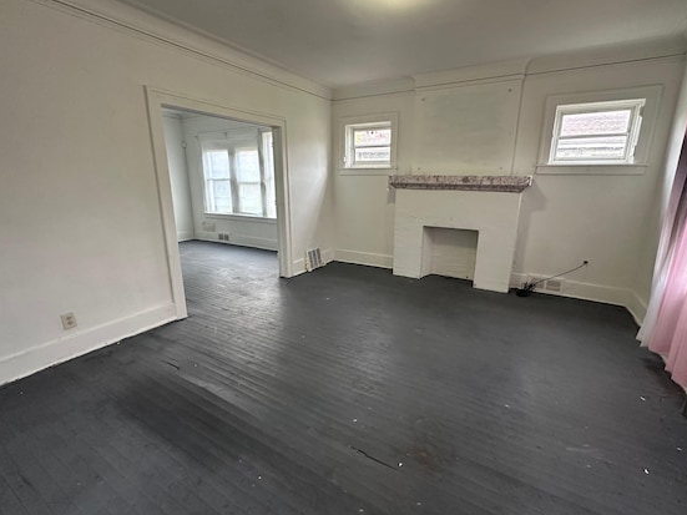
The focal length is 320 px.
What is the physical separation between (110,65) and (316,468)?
308 cm

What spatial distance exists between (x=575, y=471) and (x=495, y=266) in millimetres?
2655

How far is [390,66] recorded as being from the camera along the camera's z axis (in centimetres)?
371

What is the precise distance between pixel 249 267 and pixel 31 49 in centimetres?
332

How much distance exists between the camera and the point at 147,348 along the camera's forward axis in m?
2.64

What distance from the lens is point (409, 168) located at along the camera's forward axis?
14.5ft

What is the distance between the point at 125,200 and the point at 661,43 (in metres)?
4.96

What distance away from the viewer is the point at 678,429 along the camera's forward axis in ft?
5.55

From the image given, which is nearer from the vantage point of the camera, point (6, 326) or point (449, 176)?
point (6, 326)

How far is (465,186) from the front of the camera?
387 cm

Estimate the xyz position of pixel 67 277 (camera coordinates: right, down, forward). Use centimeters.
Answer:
(-202, 15, 244)

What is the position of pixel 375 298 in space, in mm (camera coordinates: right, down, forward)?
(389, 475, 3679)

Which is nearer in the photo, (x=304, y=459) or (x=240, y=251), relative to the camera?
(x=304, y=459)

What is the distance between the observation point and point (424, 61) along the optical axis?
352cm

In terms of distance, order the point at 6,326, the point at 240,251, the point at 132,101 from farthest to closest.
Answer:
the point at 240,251 > the point at 132,101 > the point at 6,326

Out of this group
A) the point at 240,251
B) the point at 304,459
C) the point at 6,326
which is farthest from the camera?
the point at 240,251

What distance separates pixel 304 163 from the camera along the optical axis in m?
4.47

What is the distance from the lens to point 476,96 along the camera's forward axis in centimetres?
374

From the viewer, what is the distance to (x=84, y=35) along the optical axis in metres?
2.33

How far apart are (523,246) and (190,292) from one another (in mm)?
4088

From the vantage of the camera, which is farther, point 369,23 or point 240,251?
point 240,251

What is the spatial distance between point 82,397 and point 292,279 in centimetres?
256

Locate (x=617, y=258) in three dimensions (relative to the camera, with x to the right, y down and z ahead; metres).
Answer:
(2.99, 0.01, 3.33)
